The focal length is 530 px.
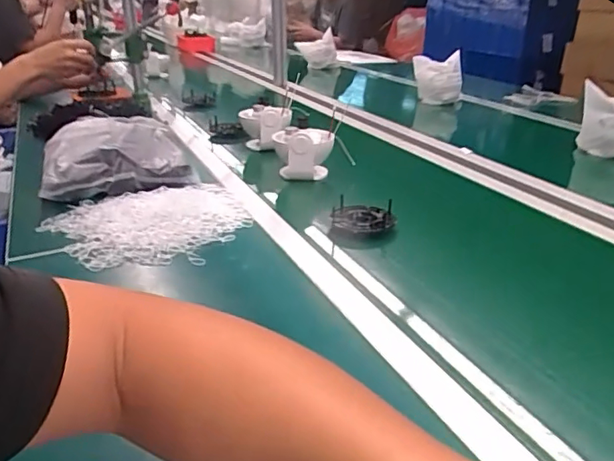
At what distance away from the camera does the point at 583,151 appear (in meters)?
1.177

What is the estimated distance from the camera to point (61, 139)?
99.7 cm

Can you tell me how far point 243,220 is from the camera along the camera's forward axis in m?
0.831

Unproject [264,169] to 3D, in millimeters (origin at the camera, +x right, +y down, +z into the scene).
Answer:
(-97, -139, 1210)

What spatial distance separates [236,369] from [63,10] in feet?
9.076

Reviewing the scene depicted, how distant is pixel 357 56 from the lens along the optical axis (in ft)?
8.181

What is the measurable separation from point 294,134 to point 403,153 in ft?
1.026

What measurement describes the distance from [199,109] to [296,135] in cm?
69.8

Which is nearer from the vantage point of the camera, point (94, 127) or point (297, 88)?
point (94, 127)

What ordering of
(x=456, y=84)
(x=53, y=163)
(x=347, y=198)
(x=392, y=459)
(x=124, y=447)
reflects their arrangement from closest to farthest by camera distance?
1. (x=392, y=459)
2. (x=124, y=447)
3. (x=53, y=163)
4. (x=347, y=198)
5. (x=456, y=84)

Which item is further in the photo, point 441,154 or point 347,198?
point 441,154

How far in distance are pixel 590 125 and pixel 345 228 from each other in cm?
67.4

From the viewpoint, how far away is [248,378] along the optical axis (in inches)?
10.64

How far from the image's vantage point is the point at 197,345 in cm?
28.3

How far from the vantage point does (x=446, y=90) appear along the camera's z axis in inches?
64.20

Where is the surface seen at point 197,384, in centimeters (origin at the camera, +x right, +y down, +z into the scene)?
(-5.6, 7.9, 27.7)

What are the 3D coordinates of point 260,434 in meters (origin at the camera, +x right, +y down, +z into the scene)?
(-0.023, 0.100, 0.263)

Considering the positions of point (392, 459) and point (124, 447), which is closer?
point (392, 459)

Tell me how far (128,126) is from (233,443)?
91.2 cm

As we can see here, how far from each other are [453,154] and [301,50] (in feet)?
4.427

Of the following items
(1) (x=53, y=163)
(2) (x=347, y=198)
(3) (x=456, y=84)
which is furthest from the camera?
(3) (x=456, y=84)

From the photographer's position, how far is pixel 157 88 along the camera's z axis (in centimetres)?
208.9

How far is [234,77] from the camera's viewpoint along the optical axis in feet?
7.764
